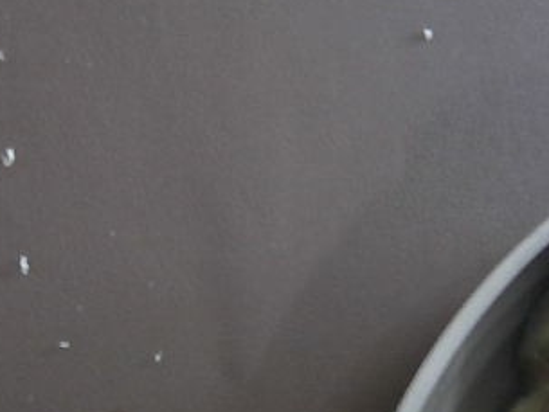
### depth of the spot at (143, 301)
0.156m

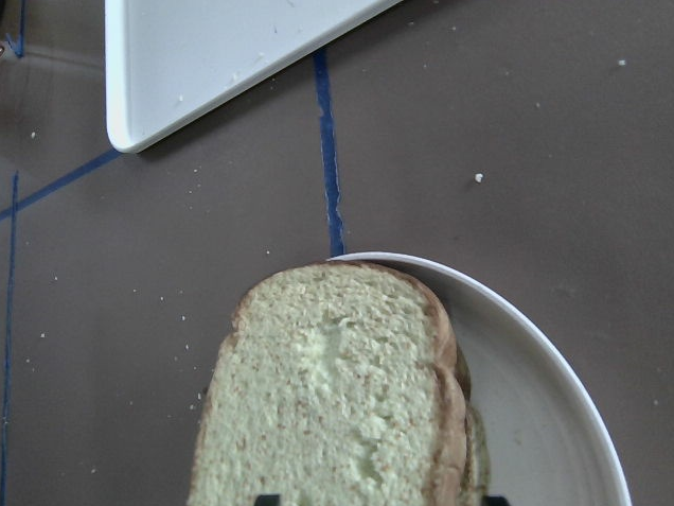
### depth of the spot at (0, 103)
0.556m

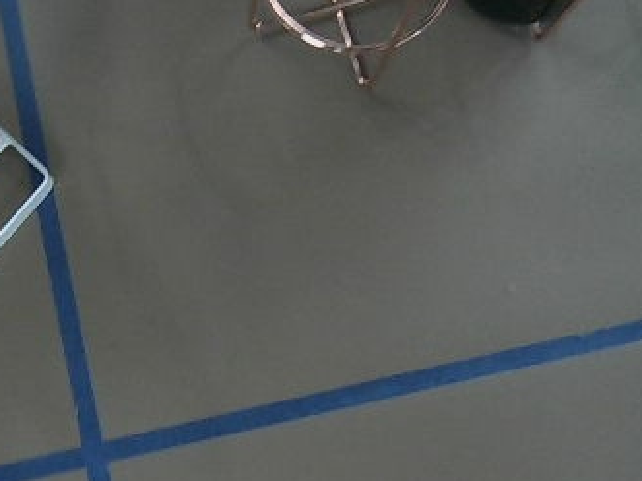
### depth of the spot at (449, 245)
0.437m

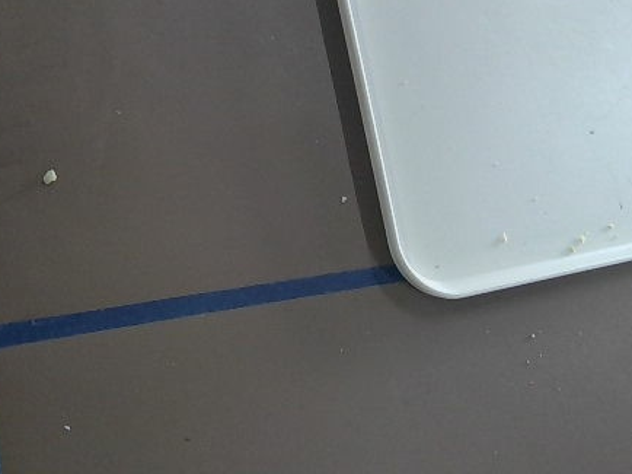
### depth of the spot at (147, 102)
0.322m

